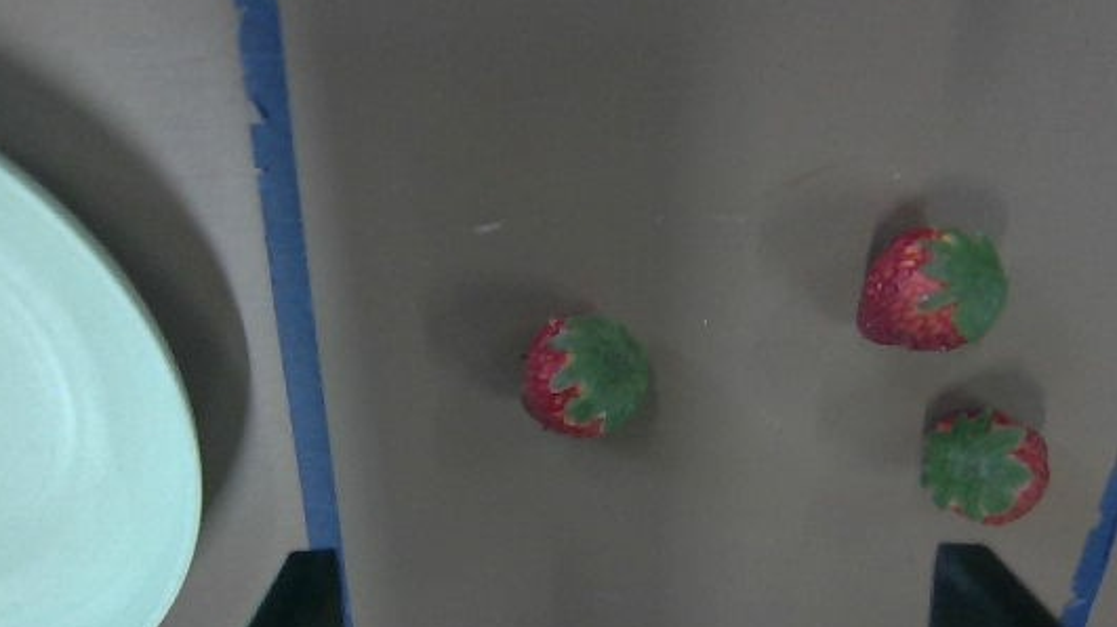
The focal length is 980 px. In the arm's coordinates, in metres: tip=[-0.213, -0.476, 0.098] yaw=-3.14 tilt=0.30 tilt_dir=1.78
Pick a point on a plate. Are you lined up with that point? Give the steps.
Plate: at (38, 468)
Spot straight below the gripper: (588, 287)
Gap right in the picture ≈ -0.148 m
Gap up in the picture ≈ -0.044 m
Picture right, in the arm's axes = (cos(yaw), sin(yaw)) = (cos(-3.14), sin(-3.14)) = (-1.000, -0.002)
Picture up, in the arm's axes = (-sin(yaw), cos(yaw)) = (0.002, -1.000)
Move = gap right · picture right + gap up · picture up = -0.148 · (-1.000, -0.002) + (-0.044) · (0.002, -1.000) = (0.148, 0.044) m
Goal = tip + move = (-0.213, -0.476) + (0.148, 0.044) = (-0.065, -0.432) m
Length of the move = √(0.148² + 0.044²) = 0.154 m
Lined up (within 0.02 m)? 0.154 ≥ 0.02, so no
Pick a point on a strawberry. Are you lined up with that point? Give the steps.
Strawberry: at (932, 295)
Spot straight below the gripper: (588, 287)
Gap right in the picture ≈ 0.078 m
Gap up in the picture ≈ 0.007 m
Picture right, in the arm's axes = (cos(yaw), sin(yaw)) = (cos(-3.14), sin(-3.14)) = (-1.000, -0.002)
Picture up, in the arm's axes = (-sin(yaw), cos(yaw)) = (0.002, -1.000)
Move = gap right · picture right + gap up · picture up = 0.078 · (-1.000, -0.002) + 0.007 · (0.002, -1.000) = (-0.078, -0.007) m
Goal = tip + move = (-0.213, -0.476) + (-0.078, -0.007) = (-0.291, -0.483) m
Length of the move = √((-0.078)² + (-0.007)²) = 0.078 m
Lined up (within 0.02 m)? 0.078 ≥ 0.02, so no
